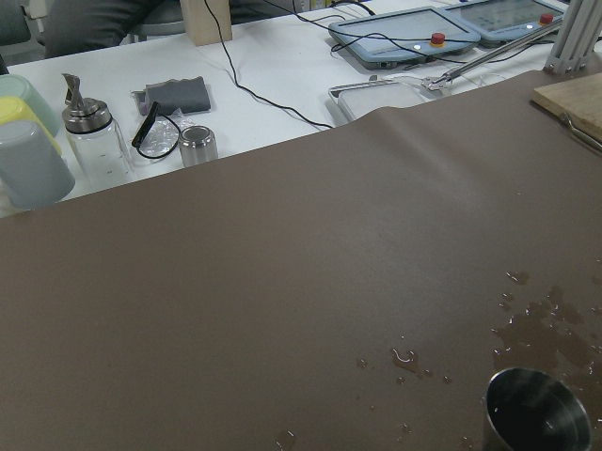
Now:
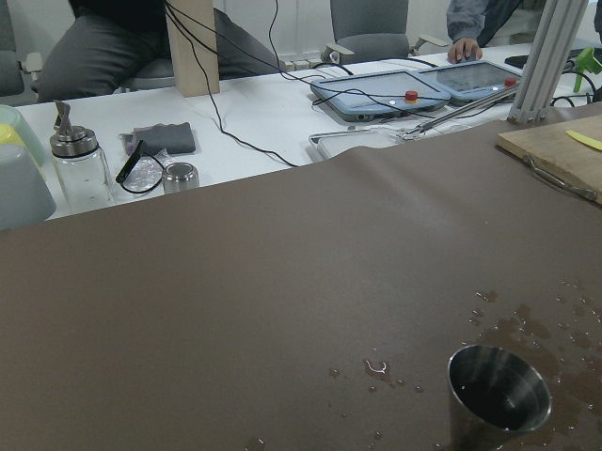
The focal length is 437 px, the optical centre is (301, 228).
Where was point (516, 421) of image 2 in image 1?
[552, 445]
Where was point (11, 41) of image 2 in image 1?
out of view
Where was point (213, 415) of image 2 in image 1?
[244, 408]
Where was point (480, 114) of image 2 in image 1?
[513, 57]
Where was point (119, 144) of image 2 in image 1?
[132, 103]
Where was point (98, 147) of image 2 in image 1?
[112, 120]
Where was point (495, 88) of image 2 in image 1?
[529, 27]
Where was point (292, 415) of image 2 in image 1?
[321, 408]
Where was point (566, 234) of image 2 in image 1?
out of view
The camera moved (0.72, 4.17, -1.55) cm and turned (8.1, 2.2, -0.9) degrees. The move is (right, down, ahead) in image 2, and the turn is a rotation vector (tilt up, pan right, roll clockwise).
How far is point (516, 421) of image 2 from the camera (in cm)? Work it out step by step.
In image 1: (552, 445)
Lens distortion: small
With the camera's turn undone = (552, 445) rotated by (-8.1, -2.2, 0.9) degrees = (546, 527)
Disparity in y = 527 − 421 = 106 px
Pixels from centre = 527 − 228 = 299 px
Depth = (focal length × move down − pixels from centre × move ahead) ÷ disparity = (437 × 4.17 − 299 × (-1.55)) ÷ 106 = (1822.29 − (-463.45)) ÷ 106 = 2285.74 ÷ 106 = 21.6 cm
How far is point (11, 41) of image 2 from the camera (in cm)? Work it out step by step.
In image 1: out of view, so can't triangulate
Depth ≈ 175.9 cm
